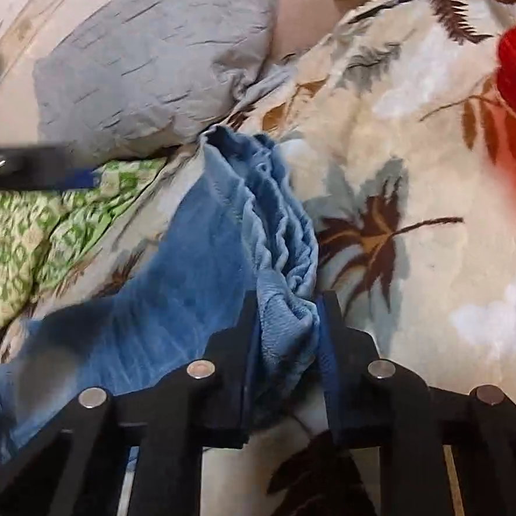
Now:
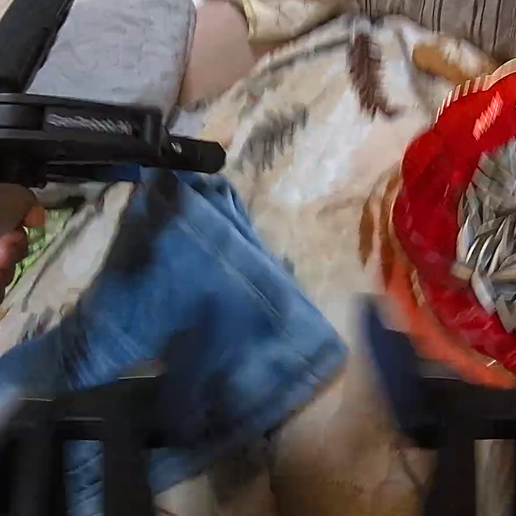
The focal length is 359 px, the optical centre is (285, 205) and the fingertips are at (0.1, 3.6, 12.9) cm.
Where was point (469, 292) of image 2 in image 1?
out of view
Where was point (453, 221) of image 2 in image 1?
out of view
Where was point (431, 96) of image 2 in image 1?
[512, 18]
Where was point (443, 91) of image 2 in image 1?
out of view
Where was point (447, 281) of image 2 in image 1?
out of view
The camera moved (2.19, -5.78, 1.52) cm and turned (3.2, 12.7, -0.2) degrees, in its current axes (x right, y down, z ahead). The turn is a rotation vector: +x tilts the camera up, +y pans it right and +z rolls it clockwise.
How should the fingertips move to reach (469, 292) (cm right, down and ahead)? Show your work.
In image 1: out of view, so can't triangulate
Estimated depth ≈ 15.1 cm
Right of the camera ≈ 8.7 cm
Down from the camera ≈ 4.1 cm
Offset = (right, down, depth) − fingertips = (8.7, 4.1, 15.1) − (0.1, 3.6, 12.9) = (8.6, 0.5, 2.2) cm
Is that point where the fingertips would close? no
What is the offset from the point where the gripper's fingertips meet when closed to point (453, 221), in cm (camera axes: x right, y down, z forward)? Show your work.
In image 1: out of view, so can't triangulate
Estimated depth ≈ 18.2 cm
Right of the camera ≈ 9.2 cm
Down from the camera ≈ 0.9 cm
Offset = (right, down, depth) − fingertips = (9.2, 0.9, 18.2) − (0.1, 3.6, 12.9) = (9.1, -2.7, 5.3) cm
Is that point where the fingertips would close? no
